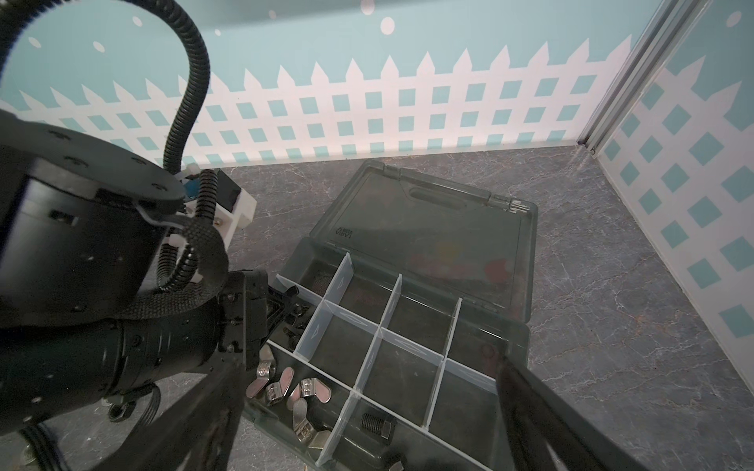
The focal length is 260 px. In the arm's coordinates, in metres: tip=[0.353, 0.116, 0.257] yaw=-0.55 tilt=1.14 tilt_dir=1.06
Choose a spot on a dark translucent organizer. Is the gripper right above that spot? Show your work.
Dark translucent organizer: at (425, 385)
Going straight down, the gripper lands at: (392, 428)
Error right in the picture ≈ 0.038 m
Error up in the picture ≈ 0.039 m
Picture right, in the arm's axes = (cos(yaw), sin(yaw)) = (cos(-0.55), sin(-0.55)) = (0.853, -0.523)
Picture up, in the arm's axes = (-sin(yaw), cos(yaw)) = (0.523, 0.853)
Move = error right · picture right + error up · picture up = 0.038 · (0.853, -0.523) + 0.039 · (0.523, 0.853) = (0.053, 0.013) m
New position = tip + move = (0.353, 0.116) + (0.053, 0.013) = (0.406, 0.129) m
Length of the move = √(0.053² + 0.013²) = 0.055 m
Lined up (within 0.02 m)? 0.055 ≥ 0.02, so no
